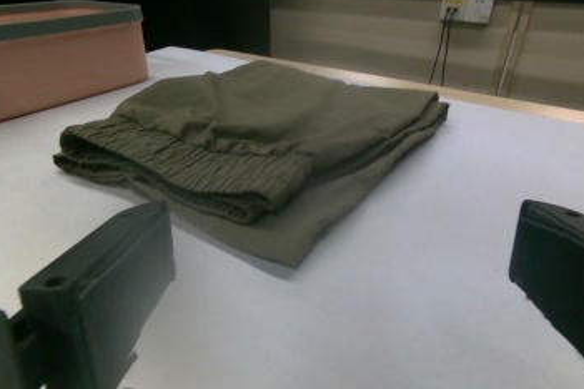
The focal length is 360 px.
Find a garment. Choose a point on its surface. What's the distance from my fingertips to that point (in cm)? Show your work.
Where the fingertips would meet: pixel (337, 210), depth ≈ 11.2 cm
Garment: pixel (230, 118), depth ≈ 30.5 cm
Forward = object depth − fingertip depth = 30.5 − 11.2 = 19.3 cm
Right of the fingertips ≈ -7.5 cm
Down from the fingertips ≈ -6.6 cm
Distance = √(forward² + right² + down²) = √(19.3² + (-7.5)² + (-6.6)²) = 21.7 cm
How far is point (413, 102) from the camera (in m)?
0.34
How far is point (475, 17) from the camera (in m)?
1.29
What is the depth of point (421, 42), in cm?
142.0
